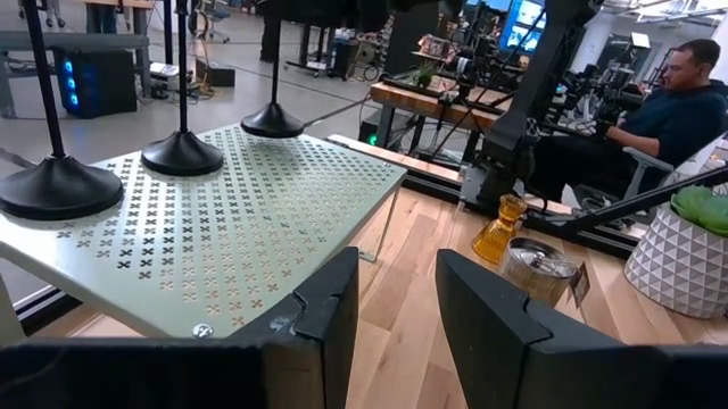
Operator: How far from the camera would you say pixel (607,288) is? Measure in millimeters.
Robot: 559 mm
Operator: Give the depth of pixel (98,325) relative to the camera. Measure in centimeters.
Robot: 33.3 cm
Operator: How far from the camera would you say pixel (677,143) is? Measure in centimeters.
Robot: 162.1 cm
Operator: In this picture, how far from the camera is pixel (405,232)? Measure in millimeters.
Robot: 589 mm
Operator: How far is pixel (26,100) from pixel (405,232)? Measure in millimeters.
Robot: 3471 mm
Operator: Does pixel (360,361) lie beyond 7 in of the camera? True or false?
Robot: true
